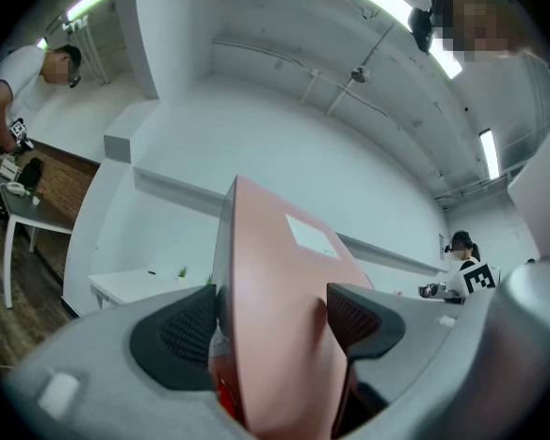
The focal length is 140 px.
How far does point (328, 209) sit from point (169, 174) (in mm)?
1423

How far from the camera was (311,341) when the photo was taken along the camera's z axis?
66 mm

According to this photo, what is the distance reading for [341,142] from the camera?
5.183 ft

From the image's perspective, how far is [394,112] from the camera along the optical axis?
4.038 feet

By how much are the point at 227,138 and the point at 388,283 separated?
8.503 ft

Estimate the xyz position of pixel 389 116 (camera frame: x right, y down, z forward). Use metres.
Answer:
(1.523, -1.384, 1.315)

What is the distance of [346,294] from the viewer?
0.220 ft

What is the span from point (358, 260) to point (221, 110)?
2.255 m

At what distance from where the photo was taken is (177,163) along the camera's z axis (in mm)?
1012

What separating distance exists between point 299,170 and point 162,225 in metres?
1.332

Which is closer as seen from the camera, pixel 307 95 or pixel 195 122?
pixel 195 122

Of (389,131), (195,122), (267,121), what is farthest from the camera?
(389,131)

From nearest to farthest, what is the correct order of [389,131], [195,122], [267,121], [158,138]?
1. [158,138]
2. [195,122]
3. [267,121]
4. [389,131]

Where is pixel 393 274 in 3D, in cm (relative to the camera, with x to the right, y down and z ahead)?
(166.5, 78.2, 158.8)

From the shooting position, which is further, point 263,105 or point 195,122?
point 263,105

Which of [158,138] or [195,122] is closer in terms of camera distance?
[158,138]

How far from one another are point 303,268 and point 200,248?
3.866 feet

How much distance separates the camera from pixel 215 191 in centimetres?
105.0

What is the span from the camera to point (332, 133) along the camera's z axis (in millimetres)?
1581

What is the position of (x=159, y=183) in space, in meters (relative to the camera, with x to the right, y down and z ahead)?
(-1.076, -0.339, 1.093)

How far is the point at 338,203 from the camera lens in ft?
4.369

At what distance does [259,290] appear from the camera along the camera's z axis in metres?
0.074

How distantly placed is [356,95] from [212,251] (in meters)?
2.329
